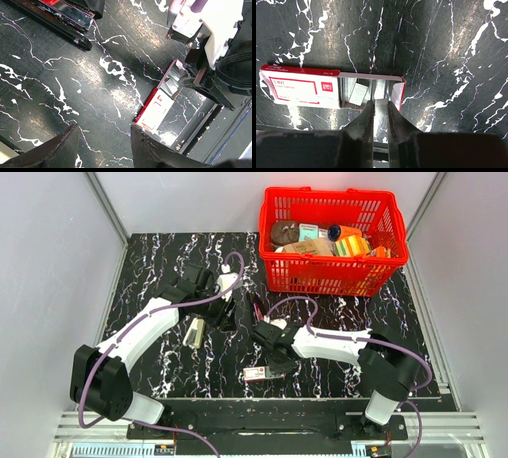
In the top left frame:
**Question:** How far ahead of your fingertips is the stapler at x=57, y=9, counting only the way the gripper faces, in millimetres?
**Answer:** ~148 mm

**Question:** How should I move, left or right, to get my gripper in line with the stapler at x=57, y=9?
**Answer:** left

